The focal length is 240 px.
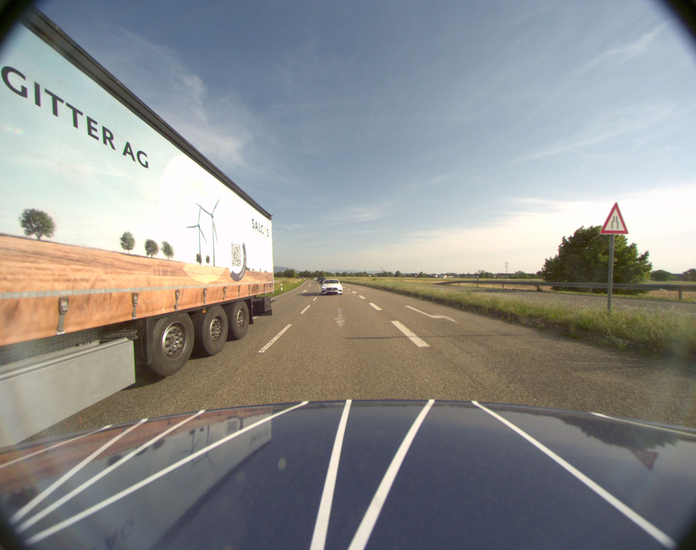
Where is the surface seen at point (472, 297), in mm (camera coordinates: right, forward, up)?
(5871, 11639, -936)

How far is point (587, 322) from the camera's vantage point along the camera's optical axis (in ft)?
18.4

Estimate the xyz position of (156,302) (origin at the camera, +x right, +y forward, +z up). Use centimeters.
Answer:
(-272, 344, -34)

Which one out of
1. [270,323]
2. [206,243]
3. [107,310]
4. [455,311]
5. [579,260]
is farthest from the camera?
[579,260]

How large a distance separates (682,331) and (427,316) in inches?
245

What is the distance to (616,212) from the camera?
5.61 m

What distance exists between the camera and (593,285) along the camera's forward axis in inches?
609

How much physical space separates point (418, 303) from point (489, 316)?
5.26 meters

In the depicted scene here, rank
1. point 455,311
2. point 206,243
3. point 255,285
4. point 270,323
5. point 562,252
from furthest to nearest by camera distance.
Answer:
point 562,252
point 455,311
point 270,323
point 255,285
point 206,243

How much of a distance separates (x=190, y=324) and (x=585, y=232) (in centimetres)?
2704

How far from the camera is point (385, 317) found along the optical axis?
9.80m

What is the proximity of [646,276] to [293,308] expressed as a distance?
2619 centimetres

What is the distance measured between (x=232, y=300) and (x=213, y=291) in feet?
3.03

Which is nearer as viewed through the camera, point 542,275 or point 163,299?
point 163,299

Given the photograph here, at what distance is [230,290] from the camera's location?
5899mm

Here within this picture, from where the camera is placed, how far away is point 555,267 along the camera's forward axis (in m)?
20.2

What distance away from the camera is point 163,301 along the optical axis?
3.60 m

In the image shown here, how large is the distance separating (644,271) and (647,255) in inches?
60.3

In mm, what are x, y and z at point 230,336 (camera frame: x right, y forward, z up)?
(-2887, 5954, -1441)

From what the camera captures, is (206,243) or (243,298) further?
(243,298)

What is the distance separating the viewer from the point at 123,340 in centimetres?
306

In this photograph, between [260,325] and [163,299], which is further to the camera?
[260,325]

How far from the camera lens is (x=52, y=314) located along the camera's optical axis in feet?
7.23
